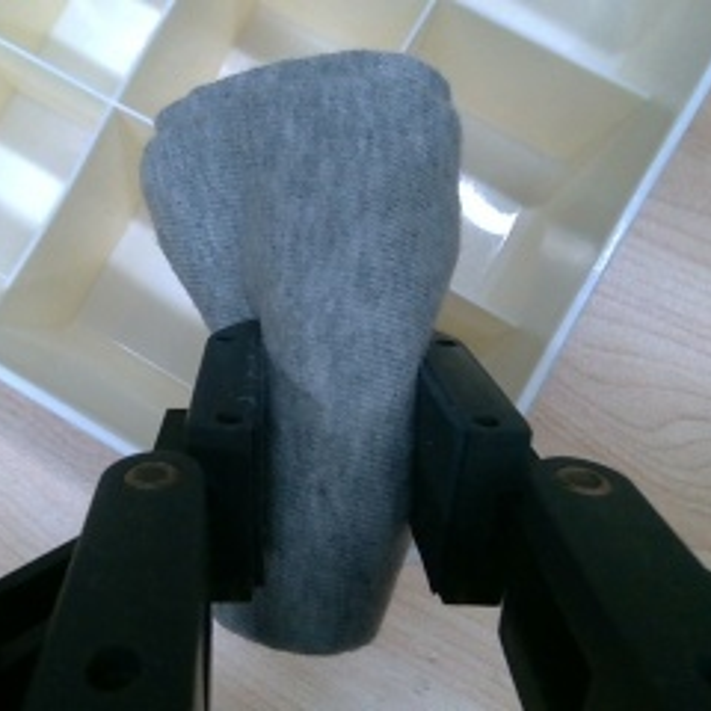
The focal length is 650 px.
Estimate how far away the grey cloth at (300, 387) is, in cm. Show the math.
True size ~ 8.1 cm
Endpoints: (300, 60), (300, 650)
Size in pixels = 650 - 60 = 590 px
Depth = focal length * true size / size in pixels = 650 * 8.1 / 590 = 8.9 cm
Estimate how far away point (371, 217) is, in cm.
8.3
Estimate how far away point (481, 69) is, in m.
0.175
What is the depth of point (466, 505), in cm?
7.6
